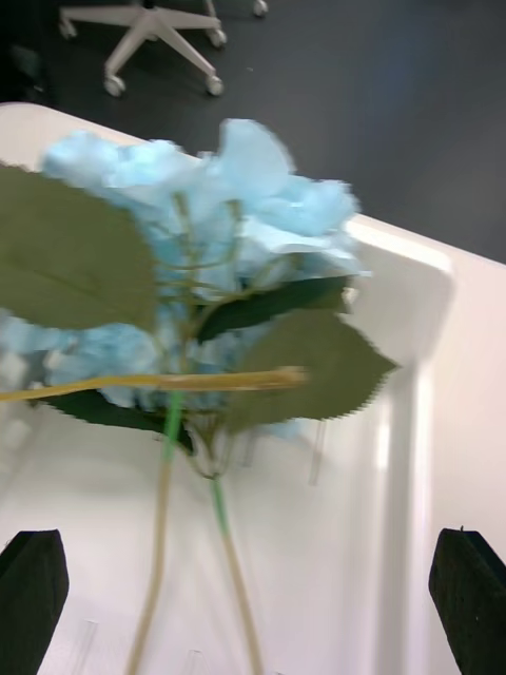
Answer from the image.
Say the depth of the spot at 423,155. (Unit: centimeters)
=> 173.7 cm
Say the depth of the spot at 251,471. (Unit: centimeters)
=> 27.8 cm
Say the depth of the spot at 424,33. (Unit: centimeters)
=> 226.2 cm
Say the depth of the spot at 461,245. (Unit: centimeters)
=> 153.6 cm
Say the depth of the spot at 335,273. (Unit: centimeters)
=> 19.6 cm
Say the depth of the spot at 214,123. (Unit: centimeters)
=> 160.2 cm
